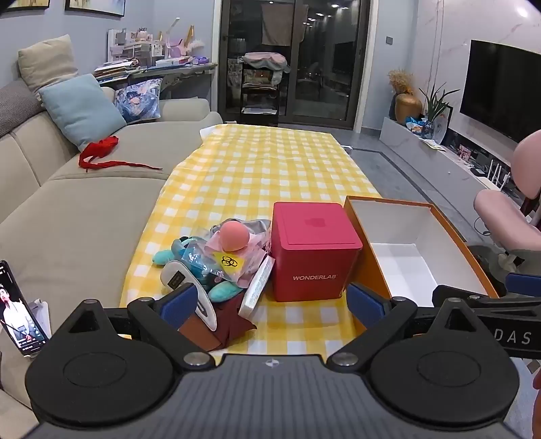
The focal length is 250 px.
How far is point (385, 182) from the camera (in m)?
1.770
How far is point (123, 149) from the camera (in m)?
0.871
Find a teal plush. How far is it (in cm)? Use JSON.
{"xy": [226, 290], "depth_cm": 37.6}
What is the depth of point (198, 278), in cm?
36.7
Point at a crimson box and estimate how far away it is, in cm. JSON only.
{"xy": [316, 244], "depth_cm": 33.9}
